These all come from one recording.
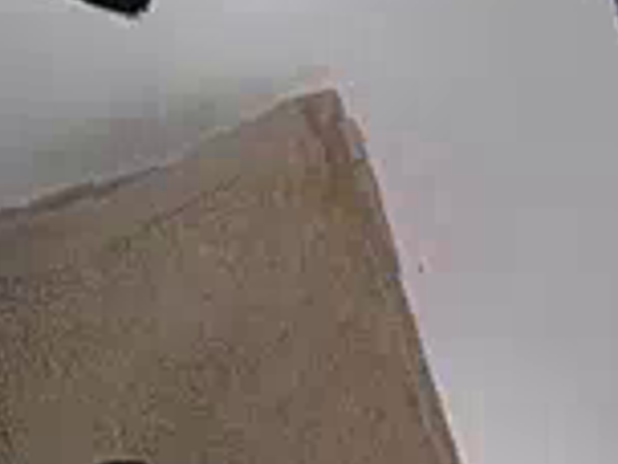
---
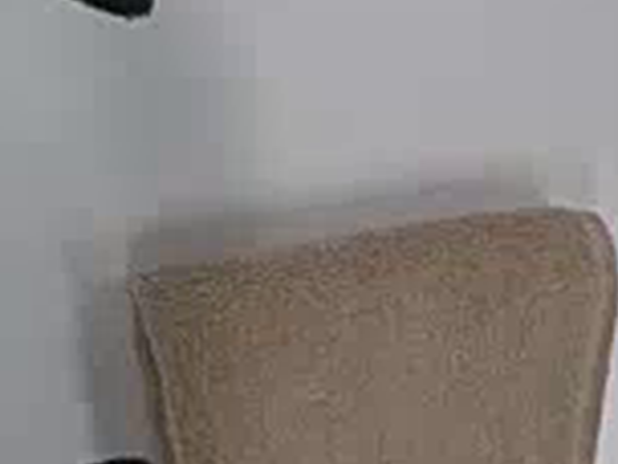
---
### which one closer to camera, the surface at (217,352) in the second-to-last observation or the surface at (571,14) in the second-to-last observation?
the surface at (217,352) in the second-to-last observation

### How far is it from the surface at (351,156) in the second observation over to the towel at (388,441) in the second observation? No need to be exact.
10 centimetres

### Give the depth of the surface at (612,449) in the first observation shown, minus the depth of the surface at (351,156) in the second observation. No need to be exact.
10 centimetres

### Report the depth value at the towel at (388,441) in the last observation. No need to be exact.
31 centimetres

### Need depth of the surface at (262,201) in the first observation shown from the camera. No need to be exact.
30 centimetres

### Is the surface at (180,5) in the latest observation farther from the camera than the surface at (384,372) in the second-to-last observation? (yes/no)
no

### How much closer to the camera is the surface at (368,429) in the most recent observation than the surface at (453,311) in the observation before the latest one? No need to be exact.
6 centimetres

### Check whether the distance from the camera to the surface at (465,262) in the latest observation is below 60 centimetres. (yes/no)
yes

